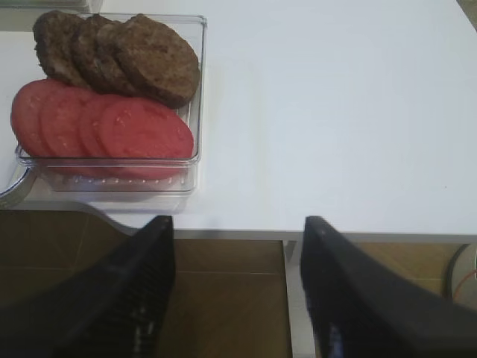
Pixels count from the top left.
Operator: In the gripper's own frame, where vertically is the red tomato slice at (28, 101) compared with the gripper's line of pointing?
Robot: Up by 1.3 cm.
Operator: What lateral offset do the fingertips have to make up to be aligned with the red tomato slice at (28, 101)?
(1) right by 15.7 cm (2) left by 15.7 cm
Robot: (2) left by 15.7 cm
Operator: How far ahead of the fingertips, in the direction they point, is the red tomato slice at (28, 101)?
(1) 23.9 cm (2) 33.6 cm (3) 17.0 cm (4) 12.1 cm
Robot: (3) 17.0 cm
